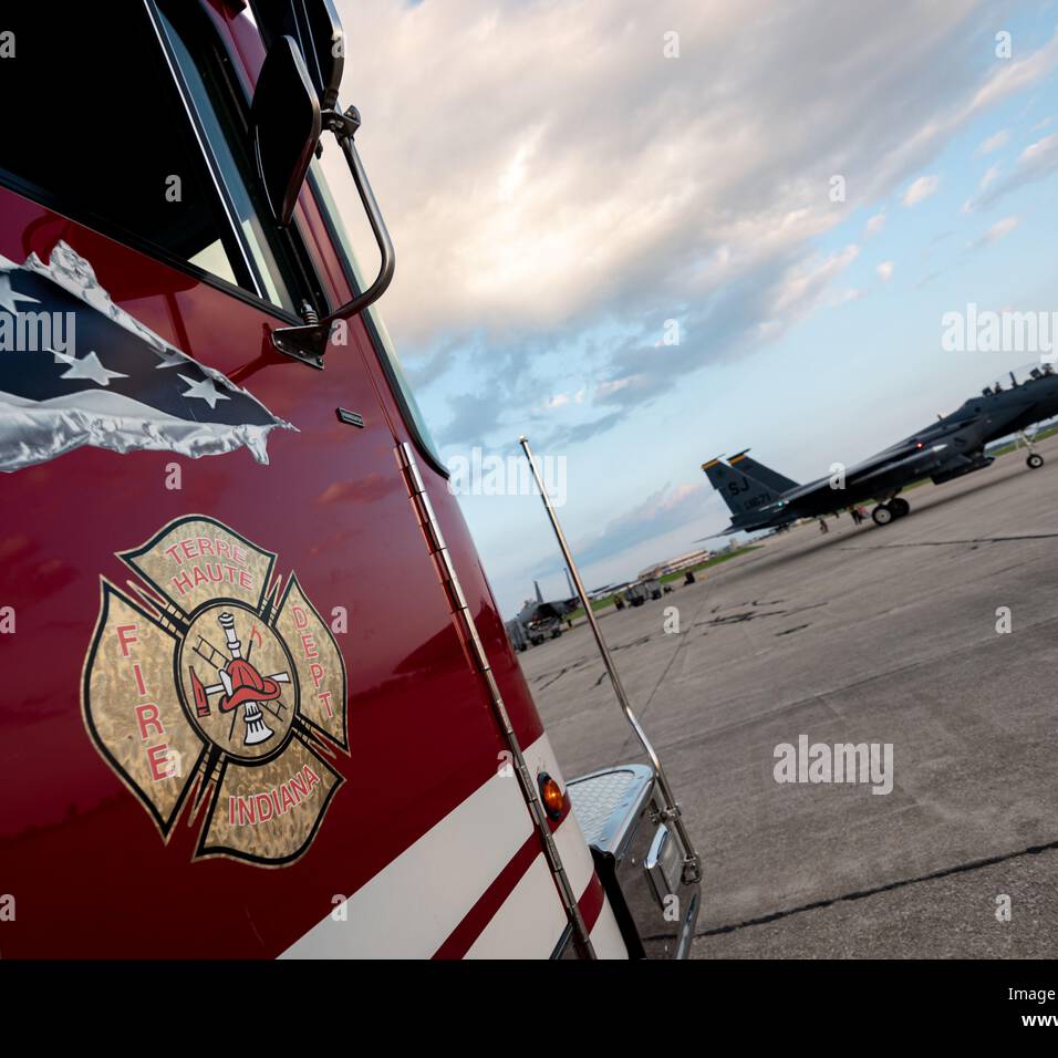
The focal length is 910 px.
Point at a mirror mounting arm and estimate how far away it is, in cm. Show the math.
Pixel: (321, 331)
Endpoints: (319, 366), (356, 110)
Size in pixels = sqrt((356 - 319)^2 + (366 - 110)^2) = 259 px
Actual size ≈ 39.8 cm
Depth = focal length * actual size / size in pixels = 910 * 39.8 / 259 = 139.8 cm
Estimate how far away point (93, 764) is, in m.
0.858
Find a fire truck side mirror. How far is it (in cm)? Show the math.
Pixel: (284, 125)
Endpoints: (282, 224), (286, 34)
Size in pixels = sqrt((286 - 282)^2 + (224 - 34)^2) = 190 px
Actual size ≈ 26.3 cm
Depth = focal length * actual size / size in pixels = 910 * 26.3 / 190 = 126.0 cm
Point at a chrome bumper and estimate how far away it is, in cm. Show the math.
Pixel: (638, 860)
Endpoints: (603, 769), (674, 957)
Size in pixels = sqrt((674 - 603)^2 + (957 - 769)^2) = 201 px
Actual size ≈ 42.1 cm
Depth = focal length * actual size / size in pixels = 910 * 42.1 / 201 = 190.6 cm
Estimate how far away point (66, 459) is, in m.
0.963
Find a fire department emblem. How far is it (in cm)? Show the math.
Pixel: (218, 694)
Endpoints: (166, 527), (272, 864)
Size in pixels = sqrt((272 - 166)^2 + (864 - 527)^2) = 353 px
Actual size ≈ 39.0 cm
Depth = focal length * actual size / size in pixels = 910 * 39.0 / 353 = 100.5 cm
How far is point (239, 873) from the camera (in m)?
0.948
